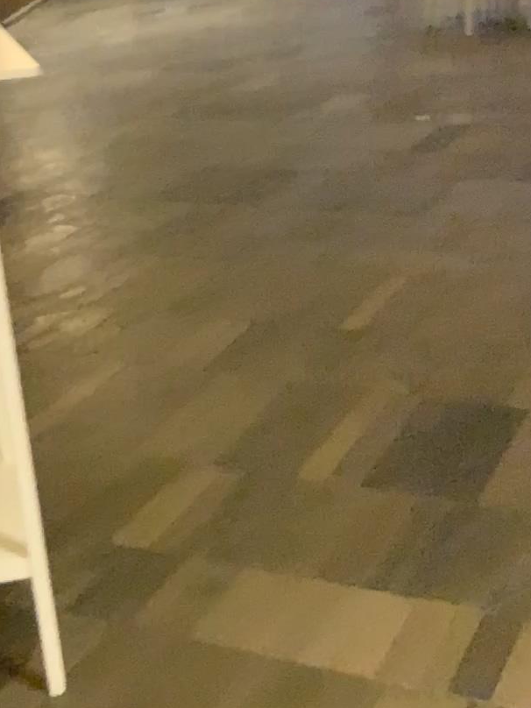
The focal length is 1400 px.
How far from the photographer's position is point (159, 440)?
3.68 metres

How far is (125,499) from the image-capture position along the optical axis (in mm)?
3369

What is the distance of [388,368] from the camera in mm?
4102

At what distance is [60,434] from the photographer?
3732 mm

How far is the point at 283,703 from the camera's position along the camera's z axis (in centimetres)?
258

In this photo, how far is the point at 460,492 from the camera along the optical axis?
336cm

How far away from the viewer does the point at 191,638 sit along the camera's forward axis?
279 centimetres
